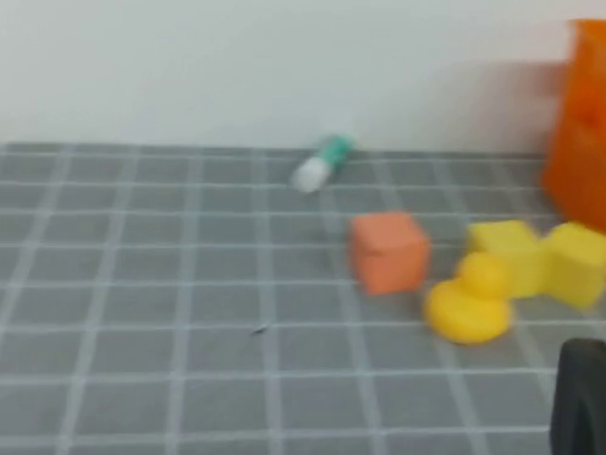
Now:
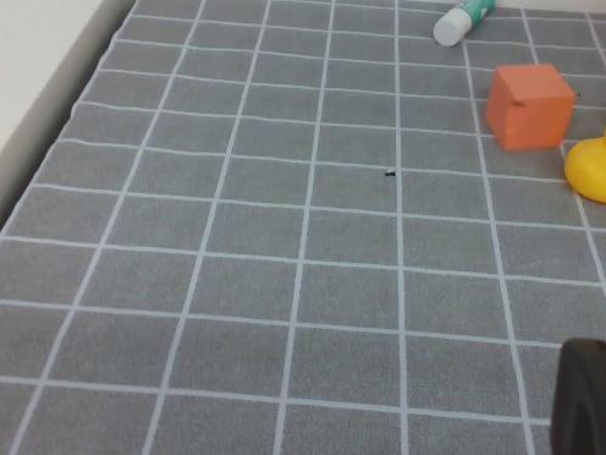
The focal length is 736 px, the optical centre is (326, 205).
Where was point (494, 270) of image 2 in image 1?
[368, 426]
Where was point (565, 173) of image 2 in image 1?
[426, 315]
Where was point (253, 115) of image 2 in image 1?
[117, 281]
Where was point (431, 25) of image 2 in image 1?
[290, 172]
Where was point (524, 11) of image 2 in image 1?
[377, 153]
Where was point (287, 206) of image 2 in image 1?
[156, 377]
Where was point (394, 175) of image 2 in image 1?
[263, 332]
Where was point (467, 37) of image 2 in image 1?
[325, 183]
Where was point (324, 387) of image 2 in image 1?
out of view
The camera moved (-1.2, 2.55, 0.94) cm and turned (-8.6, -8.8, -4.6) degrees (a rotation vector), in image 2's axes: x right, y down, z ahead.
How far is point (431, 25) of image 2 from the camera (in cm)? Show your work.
Match in image 1: (290, 172)
Lens distortion: small
Without the rotation = (290, 172) rotated by (8.6, 8.8, 4.6) degrees = (411, 61)
Disparity in y = 61 - 25 = 36 px
Pixels from centre = 61 - 205 = -144 px
Depth = (focal length * move down - pixels from centre * move ahead) / disparity = (736 * 2.55 - (-144) * 0.94) / 36 = (1876.8 - (-135.36)) / 36 = 2012.16 / 36 = 55.9 cm
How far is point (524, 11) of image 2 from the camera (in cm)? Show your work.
Match in image 1: (377, 153)
Lens distortion: small
Without the rotation = (377, 153) rotated by (8.6, 8.8, 4.6) degrees = (504, 46)
Disparity in y = 46 - 11 = 35 px
Pixels from centre = 46 - 205 = -159 px
Depth = (focal length * move down - pixels from centre * move ahead) / disparity = (736 * 2.55 - (-159) * 0.94) / 35 = (1876.8 - (-149.46)) / 35 = 2026.26 / 35 = 57.9 cm
